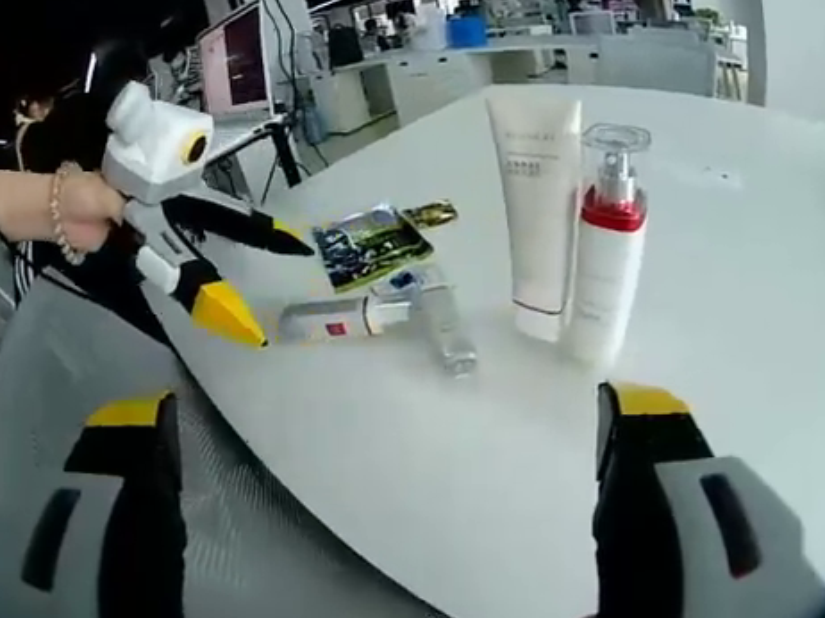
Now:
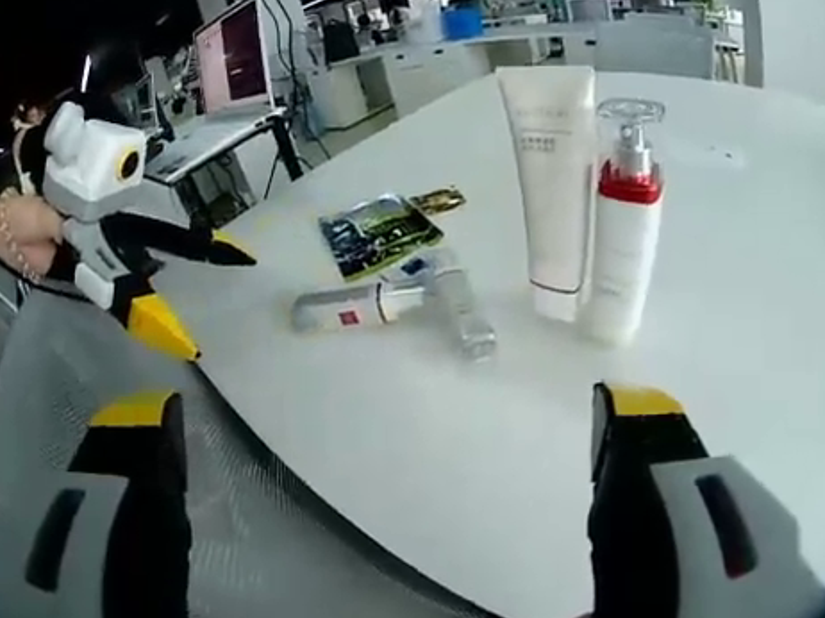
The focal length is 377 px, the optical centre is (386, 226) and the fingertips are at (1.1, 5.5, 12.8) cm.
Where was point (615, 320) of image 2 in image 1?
[596, 343]
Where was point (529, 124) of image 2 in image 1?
[515, 147]
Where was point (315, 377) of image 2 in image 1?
[302, 387]
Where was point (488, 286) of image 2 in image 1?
[473, 304]
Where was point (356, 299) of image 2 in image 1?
[343, 311]
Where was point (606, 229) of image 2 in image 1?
[588, 254]
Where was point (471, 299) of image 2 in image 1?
[455, 316]
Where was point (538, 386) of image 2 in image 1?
[520, 404]
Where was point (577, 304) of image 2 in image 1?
[560, 325]
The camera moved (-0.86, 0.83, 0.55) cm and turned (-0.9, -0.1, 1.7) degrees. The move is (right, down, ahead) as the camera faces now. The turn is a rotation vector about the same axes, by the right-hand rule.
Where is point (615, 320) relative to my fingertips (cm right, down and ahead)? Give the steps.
Match in image 1: (596, 343)
Lens distortion: too large to triangulate
Depth ≈ 21.4 cm
Right of the camera ≈ 15.4 cm
Down from the camera ≈ 6.3 cm
Offset = (right, down, depth) − fingertips = (15.4, 6.3, 21.4) − (1.1, 5.5, 12.8) = (14.3, 0.8, 8.6) cm
Between the fingers? no
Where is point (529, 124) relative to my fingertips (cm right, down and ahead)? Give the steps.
Match in image 1: (515, 147)
Lens distortion: too large to triangulate
Depth ≈ 20.5 cm
Right of the camera ≈ 8.4 cm
Down from the camera ≈ -6.1 cm
Offset = (right, down, depth) − fingertips = (8.4, -6.1, 20.5) − (1.1, 5.5, 12.8) = (7.3, -11.6, 7.7) cm
Between the fingers? no
